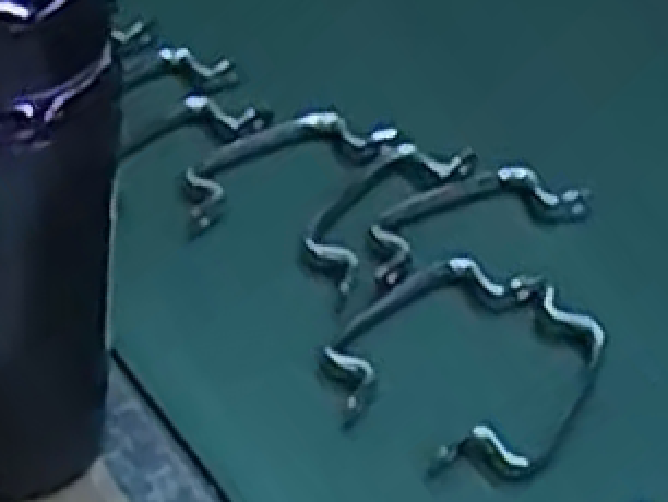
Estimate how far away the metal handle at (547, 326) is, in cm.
64.8
